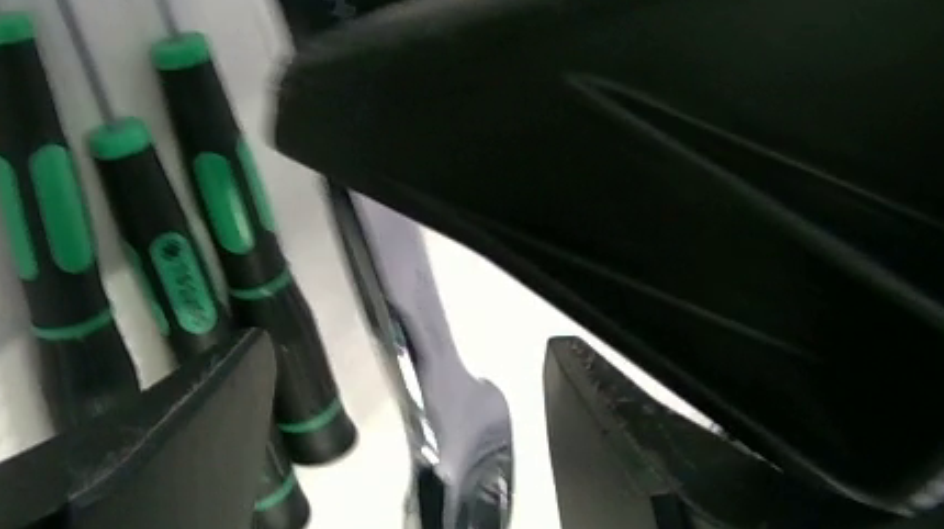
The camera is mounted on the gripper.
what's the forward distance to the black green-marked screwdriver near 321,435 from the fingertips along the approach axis ~0.6 cm.
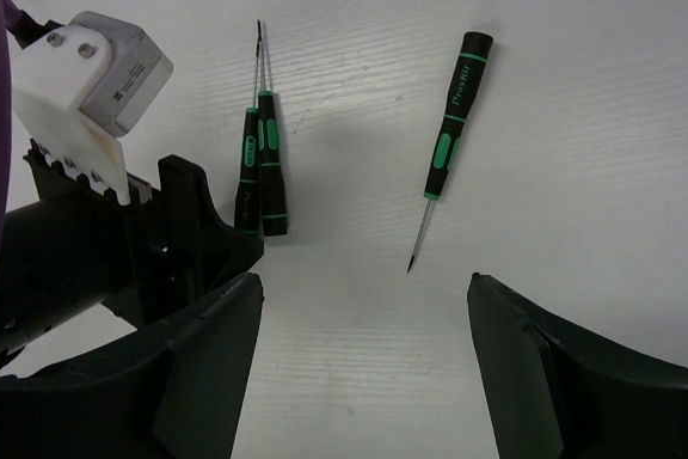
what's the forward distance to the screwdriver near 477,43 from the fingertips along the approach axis ~16.0 cm.
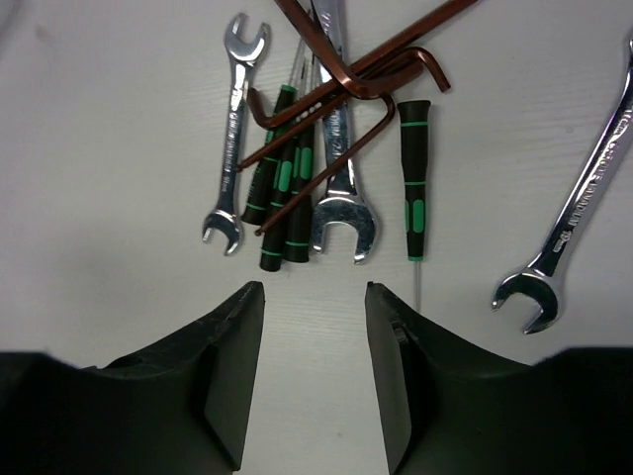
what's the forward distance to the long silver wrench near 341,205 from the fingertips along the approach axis ~10.2 cm.
